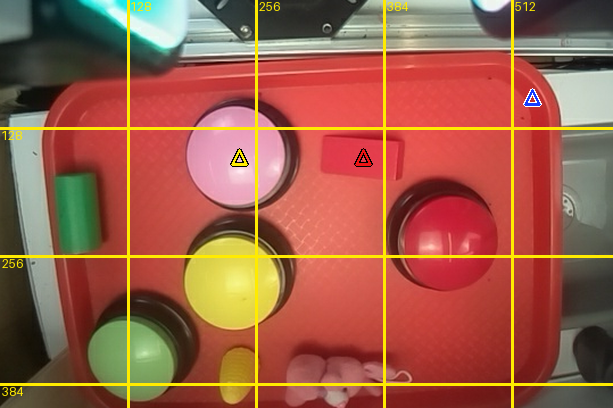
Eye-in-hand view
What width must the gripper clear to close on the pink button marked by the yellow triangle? Around 0.075 metres
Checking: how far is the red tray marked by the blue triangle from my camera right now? Around 0.300 metres
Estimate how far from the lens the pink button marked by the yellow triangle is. Around 0.282 metres
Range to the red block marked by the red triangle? Around 0.300 metres
